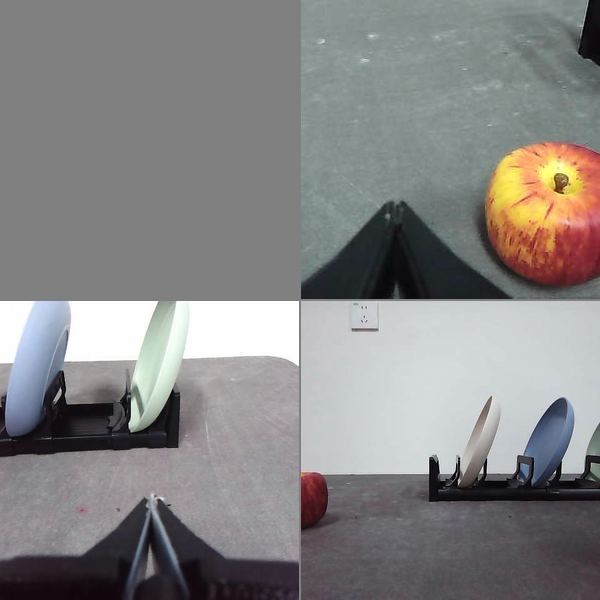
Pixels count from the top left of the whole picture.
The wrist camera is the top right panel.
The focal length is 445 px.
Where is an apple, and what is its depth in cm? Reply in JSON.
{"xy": [560, 212], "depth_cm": 21.1}
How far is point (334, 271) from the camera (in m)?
0.09
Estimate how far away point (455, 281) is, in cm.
8.4
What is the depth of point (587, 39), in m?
0.47
